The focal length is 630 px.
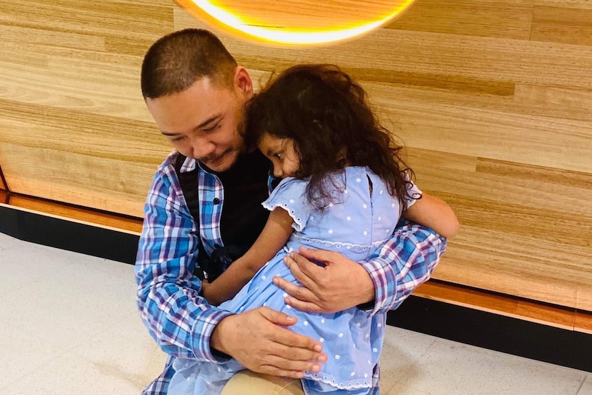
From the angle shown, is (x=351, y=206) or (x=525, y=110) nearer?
(x=351, y=206)

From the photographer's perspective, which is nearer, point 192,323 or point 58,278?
point 192,323

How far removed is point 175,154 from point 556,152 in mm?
1017

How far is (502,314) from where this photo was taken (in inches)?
74.4

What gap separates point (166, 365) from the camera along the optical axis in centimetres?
132

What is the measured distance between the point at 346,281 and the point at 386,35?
34.3 inches

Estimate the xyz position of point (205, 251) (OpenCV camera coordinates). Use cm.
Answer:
(-18, 11, 128)

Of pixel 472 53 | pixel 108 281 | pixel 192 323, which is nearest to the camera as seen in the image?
pixel 192 323

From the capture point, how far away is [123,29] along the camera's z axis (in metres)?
2.05

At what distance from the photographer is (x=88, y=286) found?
2.28m

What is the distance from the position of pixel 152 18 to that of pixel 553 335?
1.56m

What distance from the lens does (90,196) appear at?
2480mm

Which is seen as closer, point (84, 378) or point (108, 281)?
point (84, 378)

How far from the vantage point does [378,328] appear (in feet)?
3.94

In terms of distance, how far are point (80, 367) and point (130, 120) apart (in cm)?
84

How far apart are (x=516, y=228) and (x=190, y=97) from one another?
1115 millimetres

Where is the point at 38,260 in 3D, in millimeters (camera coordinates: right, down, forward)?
(-1001, 243, 2453)

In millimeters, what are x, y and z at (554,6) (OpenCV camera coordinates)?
(619, -457, 1511)

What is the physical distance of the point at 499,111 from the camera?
5.48 ft

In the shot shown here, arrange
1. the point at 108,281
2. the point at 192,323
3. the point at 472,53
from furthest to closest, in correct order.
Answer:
the point at 108,281 → the point at 472,53 → the point at 192,323

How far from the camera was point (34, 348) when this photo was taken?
6.38ft

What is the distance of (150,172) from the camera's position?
2.27m

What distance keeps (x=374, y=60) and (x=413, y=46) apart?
0.12 m
